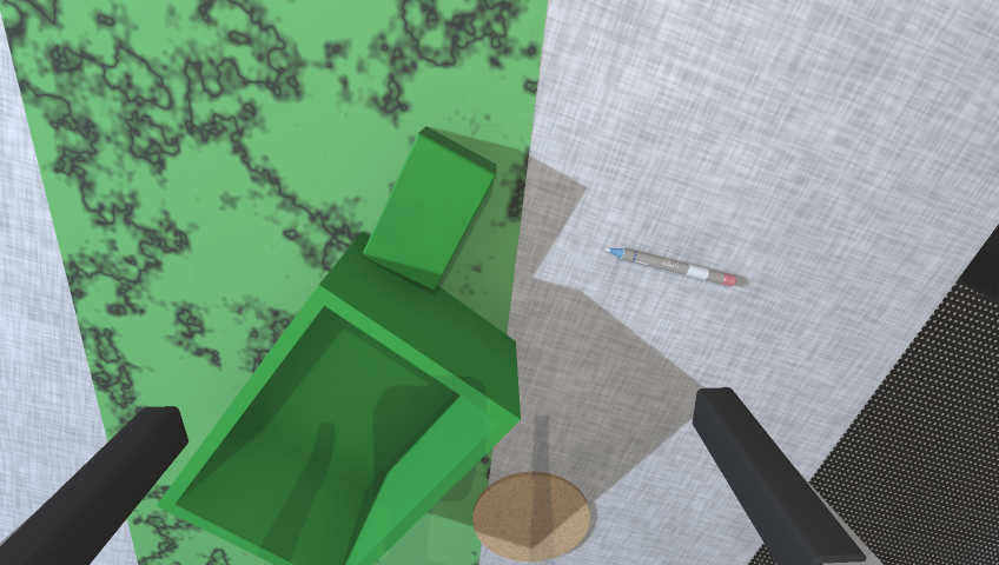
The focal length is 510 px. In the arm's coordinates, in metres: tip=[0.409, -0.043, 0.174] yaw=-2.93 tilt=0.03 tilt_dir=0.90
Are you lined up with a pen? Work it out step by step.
Pen: pixel (674, 266)
Going straight down, the gripper lands at: (477, 188)
Error right in the image ~ 0.122 m
Error up in the image ~ -0.059 m
Image right, in the arm's axes = (cos(yaw), sin(yaw)) = (cos(-2.93), sin(-2.93)) = (-0.978, -0.210)
Image up, in the arm's axes = (-sin(yaw), cos(yaw)) = (0.210, -0.978)
Move = error right * image right + error up * image up = 0.122 * (-0.978, -0.210) + (-0.059) * (0.210, -0.978) = (-0.132, 0.032) m
Goal = tip + move = (0.409, -0.043) + (-0.132, 0.032) = (0.277, -0.011) m
Distance to move = sqrt((-0.132)**2 + 0.032**2) = 0.136 m
Lined up (within 0.02 m)? 0.136 >= 0.02, so no
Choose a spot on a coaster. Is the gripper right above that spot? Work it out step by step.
Coaster: pixel (530, 517)
Going straight down, the gripper lands at: (477, 188)
Error right in the image ~ 0.030 m
Error up in the image ~ -0.278 m
Image right, in the arm's axes = (cos(yaw), sin(yaw)) = (cos(-2.93), sin(-2.93)) = (-0.978, -0.210)
Image up, in the arm's axes = (-sin(yaw), cos(yaw)) = (0.210, -0.978)
Move = error right * image right + error up * image up = 0.030 * (-0.978, -0.210) + (-0.278) * (0.210, -0.978) = (-0.088, 0.266) m
Goal = tip + move = (0.409, -0.043) + (-0.088, 0.266) = (0.321, 0.223) m
Distance to move = sqrt((-0.088)**2 + 0.266**2) = 0.280 m
Lined up (within 0.02 m)? 0.280 >= 0.02, so no
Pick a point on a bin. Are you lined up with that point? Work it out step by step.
Bin: pixel (352, 421)
Going straight down, the gripper lands at: (477, 188)
Error right in the image ~ -0.102 m
Error up in the image ~ -0.180 m
Image right, in the arm's axes = (cos(yaw), sin(yaw)) = (cos(-2.93), sin(-2.93)) = (-0.978, -0.210)
Image up, in the arm's axes = (-sin(yaw), cos(yaw)) = (0.210, -0.978)
Move = error right * image right + error up * image up = -0.102 * (-0.978, -0.210) + (-0.180) * (0.210, -0.978) = (0.062, 0.197) m
Goal = tip + move = (0.409, -0.043) + (0.062, 0.197) = (0.471, 0.154) m
Distance to move = sqrt(0.062**2 + 0.197**2) = 0.207 m
Lined up (within 0.02 m)? 0.207 >= 0.02, so no
